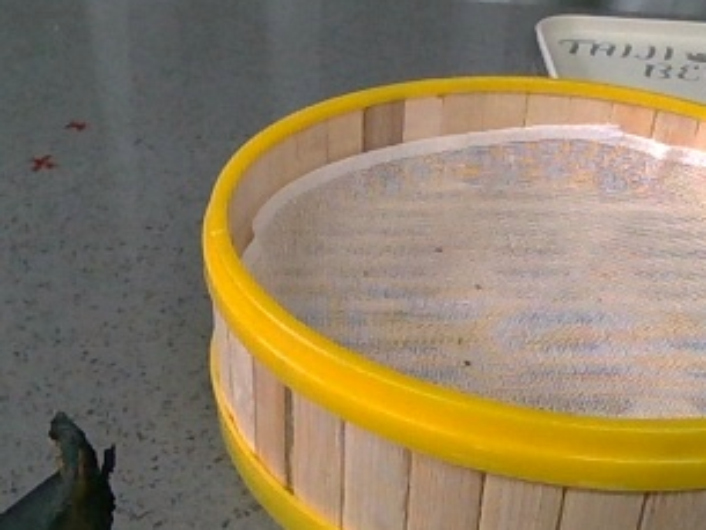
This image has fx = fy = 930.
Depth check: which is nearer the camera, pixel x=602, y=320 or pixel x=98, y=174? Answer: Pixel x=602, y=320
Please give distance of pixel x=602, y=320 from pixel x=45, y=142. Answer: 12.1 in
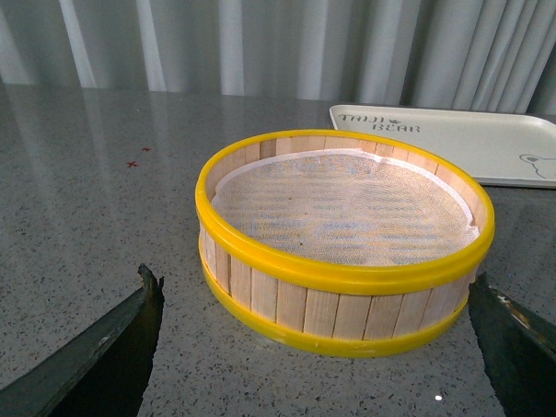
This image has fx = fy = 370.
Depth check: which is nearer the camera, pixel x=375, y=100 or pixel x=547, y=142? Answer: Pixel x=547, y=142
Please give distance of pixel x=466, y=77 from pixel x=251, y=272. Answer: 26.8 in
